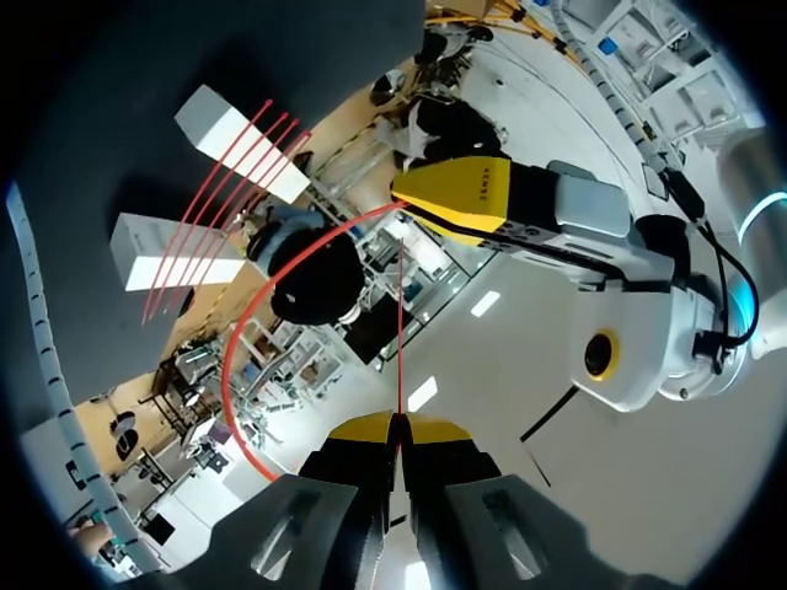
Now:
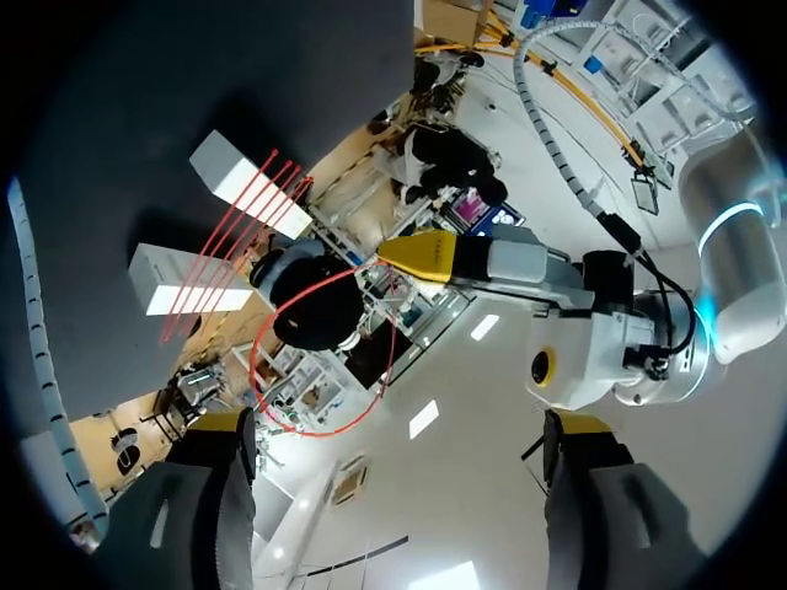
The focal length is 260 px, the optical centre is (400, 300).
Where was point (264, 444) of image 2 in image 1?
[263, 421]
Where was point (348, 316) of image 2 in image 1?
[350, 289]
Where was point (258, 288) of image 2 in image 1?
[256, 261]
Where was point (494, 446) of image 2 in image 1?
[493, 426]
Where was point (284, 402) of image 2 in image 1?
[283, 378]
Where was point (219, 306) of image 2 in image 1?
[207, 278]
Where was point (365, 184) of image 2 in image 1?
[367, 156]
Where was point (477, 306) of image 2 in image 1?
[478, 283]
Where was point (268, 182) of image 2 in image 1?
[260, 136]
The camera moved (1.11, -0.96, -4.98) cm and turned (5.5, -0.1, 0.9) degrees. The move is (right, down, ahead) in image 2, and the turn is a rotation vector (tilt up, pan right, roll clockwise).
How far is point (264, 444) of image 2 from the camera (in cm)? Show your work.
Match in image 1: (263, 421)
Lens distortion: too large to triangulate
Depth ≈ 263.6 cm
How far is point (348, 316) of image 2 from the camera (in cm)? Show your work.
Match in image 1: (350, 289)
Lens distortion: small
With the camera's turn undone = (350, 289) rotated by (-5.5, 0.1, -0.9) degrees = (350, 315)
Parallax in x = 350 - 348 = 2 px, too small to triangulate
Depth ≈ 154.4 cm
